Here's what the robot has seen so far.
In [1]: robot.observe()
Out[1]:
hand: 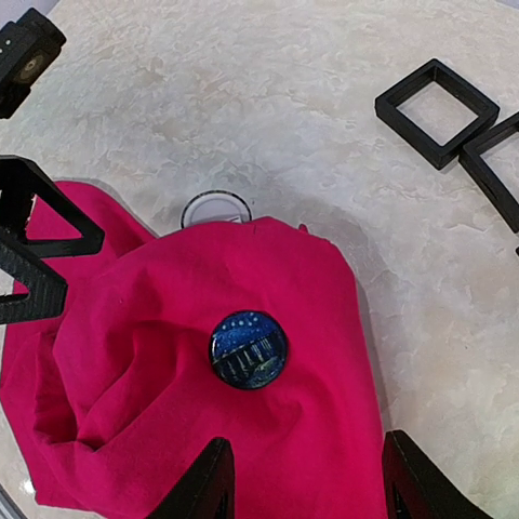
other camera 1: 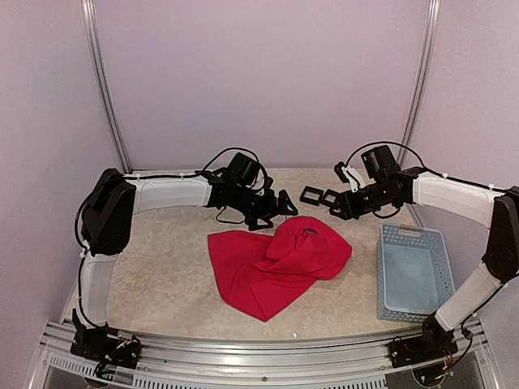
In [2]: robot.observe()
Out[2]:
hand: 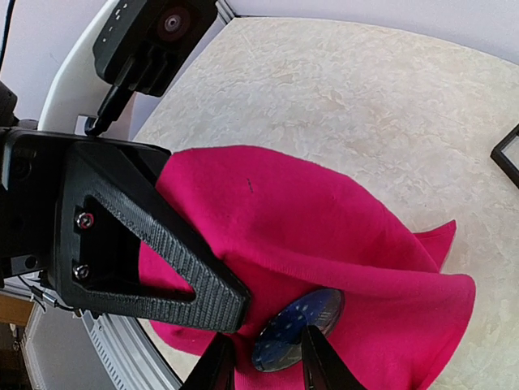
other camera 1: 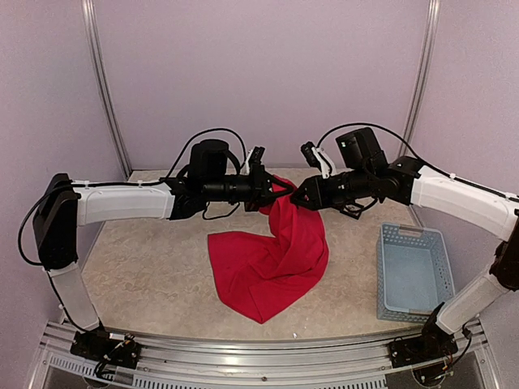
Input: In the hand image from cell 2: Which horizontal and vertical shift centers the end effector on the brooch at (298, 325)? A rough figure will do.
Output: right by 1cm; up by 1cm
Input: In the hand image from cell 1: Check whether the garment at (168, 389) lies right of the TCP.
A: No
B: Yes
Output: A
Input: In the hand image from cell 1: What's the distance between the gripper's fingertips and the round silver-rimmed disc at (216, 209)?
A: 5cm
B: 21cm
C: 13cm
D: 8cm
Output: B
